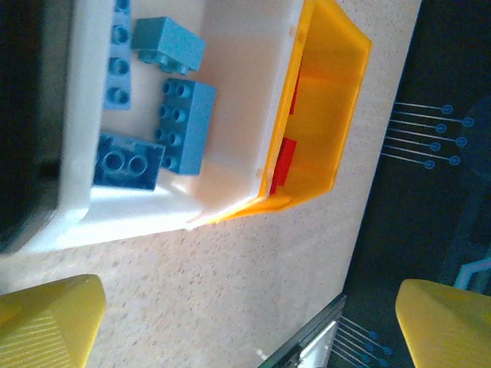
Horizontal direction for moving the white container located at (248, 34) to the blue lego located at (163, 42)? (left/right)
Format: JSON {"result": "left"}
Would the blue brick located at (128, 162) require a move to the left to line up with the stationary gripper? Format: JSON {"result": false}
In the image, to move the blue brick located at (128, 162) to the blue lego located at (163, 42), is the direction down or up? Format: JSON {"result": "up"}
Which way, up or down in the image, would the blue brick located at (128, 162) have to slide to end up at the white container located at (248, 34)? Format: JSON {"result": "up"}
